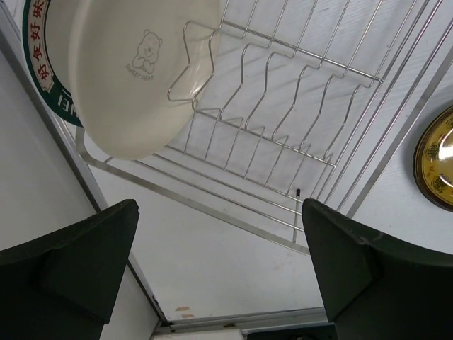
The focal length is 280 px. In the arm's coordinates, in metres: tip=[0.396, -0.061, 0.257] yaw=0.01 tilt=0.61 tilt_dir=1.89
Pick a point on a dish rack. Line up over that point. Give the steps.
Dish rack: at (287, 109)
Where the gripper would land: (260, 132)
Error right in the image ≈ 0.031 m
Error up in the image ≈ 0.029 m
Image right, in the arm's axes = (cos(yaw), sin(yaw)) = (cos(0.01), sin(0.01)) = (1.000, 0.010)
Image up, in the arm's axes = (-sin(yaw), cos(yaw)) = (-0.010, 1.000)
Move = error right × image right + error up × image up = 0.031 × (1.000, 0.010) + 0.029 × (-0.010, 1.000) = (0.031, 0.029) m
Target = tip + move = (0.396, -0.061) + (0.031, 0.029) = (0.427, -0.032) m
Distance to move = √(0.031² + 0.029²) = 0.042 m
Lined up to begin with (within 0.02 m)? 0.042 ≥ 0.02, so no
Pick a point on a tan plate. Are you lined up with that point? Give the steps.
Tan plate: at (433, 159)
Where the gripper would land: (260, 132)
Error right in the image ≈ 0.208 m
Error up in the image ≈ -0.027 m
Image right, in the arm's axes = (cos(yaw), sin(yaw)) = (cos(0.01), sin(0.01)) = (1.000, 0.010)
Image up, in the arm's axes = (-sin(yaw), cos(yaw)) = (-0.010, 1.000)
Move = error right × image right + error up × image up = 0.208 × (1.000, 0.010) + (-0.027) × (-0.010, 1.000) = (0.208, -0.025) m
Target = tip + move = (0.396, -0.061) + (0.208, -0.025) = (0.604, -0.086) m
Distance to move = √(0.208² + (-0.025)²) = 0.209 m
Lined up (within 0.02 m)? 0.209 ≥ 0.02, so no
